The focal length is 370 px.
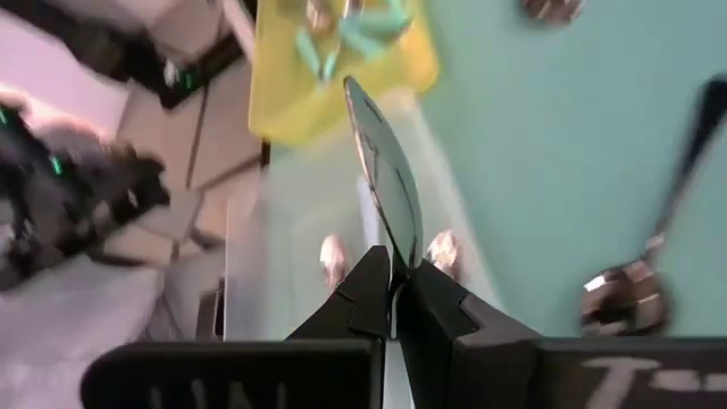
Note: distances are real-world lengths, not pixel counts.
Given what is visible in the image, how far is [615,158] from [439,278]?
0.648 ft

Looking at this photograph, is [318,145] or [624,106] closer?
[624,106]

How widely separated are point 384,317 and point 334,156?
0.311 metres

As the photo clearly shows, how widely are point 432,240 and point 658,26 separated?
0.199 metres

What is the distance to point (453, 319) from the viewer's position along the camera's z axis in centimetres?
6.6

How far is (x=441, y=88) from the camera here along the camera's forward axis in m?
0.321

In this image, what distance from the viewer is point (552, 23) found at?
0.281m

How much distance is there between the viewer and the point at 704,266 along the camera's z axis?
0.590 ft

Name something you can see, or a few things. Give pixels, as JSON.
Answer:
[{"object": "pale spoon", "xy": [384, 170]}]

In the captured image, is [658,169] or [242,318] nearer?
[658,169]

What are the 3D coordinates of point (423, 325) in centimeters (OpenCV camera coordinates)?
(1.2, 2.5, 7.5)

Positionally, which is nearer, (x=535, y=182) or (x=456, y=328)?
(x=456, y=328)

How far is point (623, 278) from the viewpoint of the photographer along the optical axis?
19.3cm

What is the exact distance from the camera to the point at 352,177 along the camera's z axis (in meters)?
0.343

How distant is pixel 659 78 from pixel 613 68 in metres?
0.027

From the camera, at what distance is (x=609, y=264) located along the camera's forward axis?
203 mm

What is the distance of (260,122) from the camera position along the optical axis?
37.2cm

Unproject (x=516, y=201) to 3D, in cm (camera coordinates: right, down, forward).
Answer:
(10.3, -0.1, 24.6)
